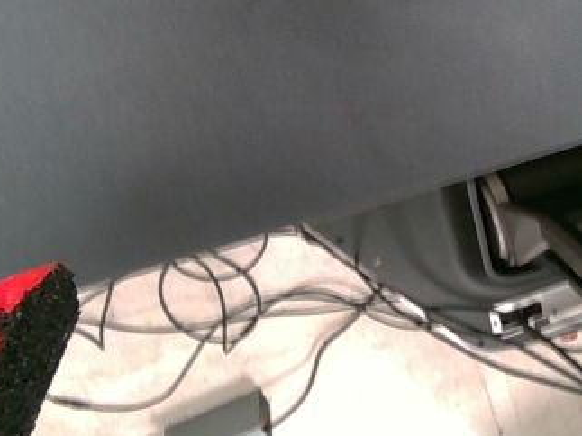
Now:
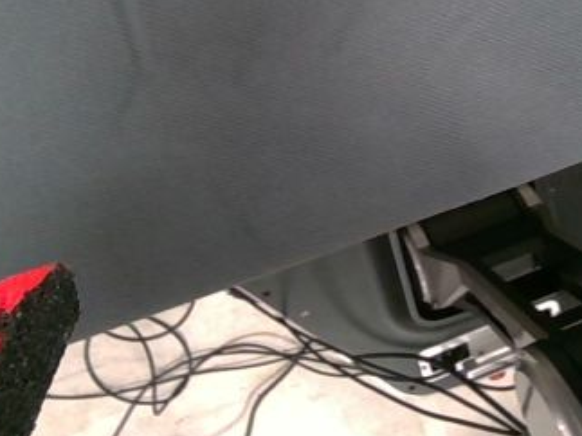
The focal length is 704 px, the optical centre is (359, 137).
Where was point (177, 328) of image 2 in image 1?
[248, 271]
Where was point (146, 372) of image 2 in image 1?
[217, 311]
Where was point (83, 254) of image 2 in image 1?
[199, 168]
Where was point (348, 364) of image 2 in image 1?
[419, 316]
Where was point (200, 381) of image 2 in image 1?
[268, 324]
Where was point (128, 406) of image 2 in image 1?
[198, 343]
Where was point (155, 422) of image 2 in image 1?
[224, 360]
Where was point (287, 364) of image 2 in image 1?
[353, 313]
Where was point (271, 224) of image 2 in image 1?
[400, 144]
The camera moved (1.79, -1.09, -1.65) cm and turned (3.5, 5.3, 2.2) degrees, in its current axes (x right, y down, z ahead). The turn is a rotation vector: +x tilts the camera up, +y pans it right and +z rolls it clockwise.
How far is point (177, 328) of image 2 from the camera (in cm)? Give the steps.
In image 1: (248, 271)
Lens distortion: small
Without the rotation = (248, 271) rotated by (-3.5, -5.3, -2.2) degrees = (184, 325)
Disparity in x = 184 - 177 = 7 px, too small to triangulate
Depth by eye ≈ 114.0 cm
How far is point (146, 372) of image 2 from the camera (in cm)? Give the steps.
In image 1: (217, 311)
Lens distortion: small
Without the rotation = (217, 311) rotated by (-3.5, -5.3, -2.2) degrees = (153, 369)
Disparity in x = 153 - 146 = 7 px, too small to triangulate
Depth by eye ≈ 115.7 cm
